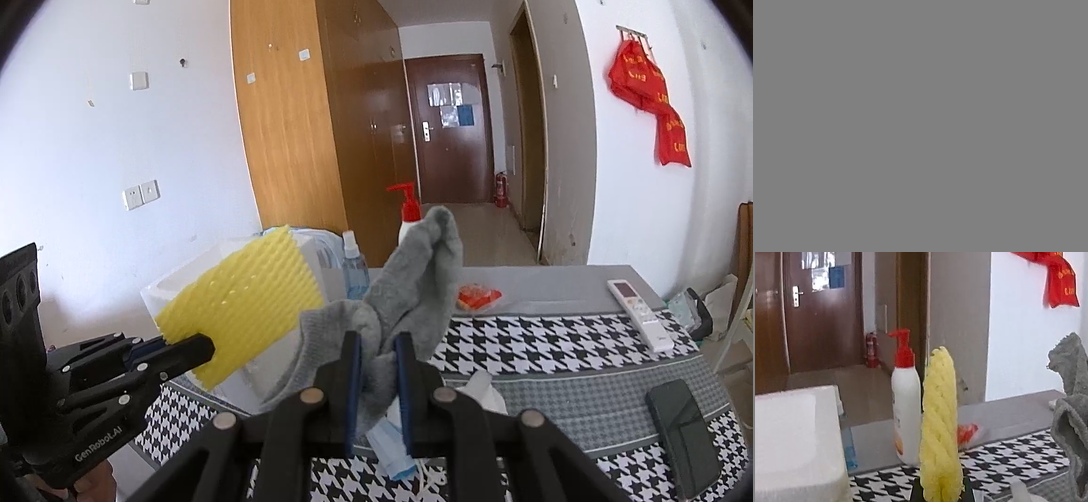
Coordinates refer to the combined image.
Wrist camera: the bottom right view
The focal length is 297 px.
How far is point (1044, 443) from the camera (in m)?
0.51
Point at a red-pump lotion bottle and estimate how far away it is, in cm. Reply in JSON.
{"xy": [904, 402], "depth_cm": 40.6}
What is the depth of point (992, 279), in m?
1.36
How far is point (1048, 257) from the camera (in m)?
1.33
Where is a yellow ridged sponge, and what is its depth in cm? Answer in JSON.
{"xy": [939, 431], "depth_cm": 10.5}
